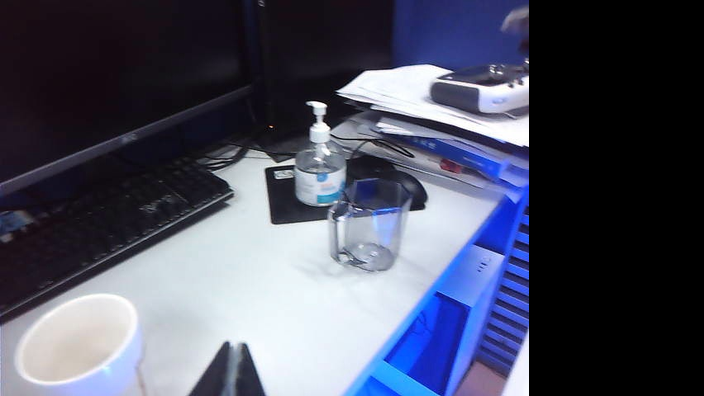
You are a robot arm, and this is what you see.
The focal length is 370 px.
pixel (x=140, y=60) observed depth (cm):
57.4
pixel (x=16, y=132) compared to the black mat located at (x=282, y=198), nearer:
pixel (x=16, y=132)
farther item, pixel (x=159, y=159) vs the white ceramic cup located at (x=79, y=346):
pixel (x=159, y=159)
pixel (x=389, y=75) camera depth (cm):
82.8
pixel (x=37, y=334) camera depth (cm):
28.4
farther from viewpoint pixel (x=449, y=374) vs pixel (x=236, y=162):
pixel (x=449, y=374)
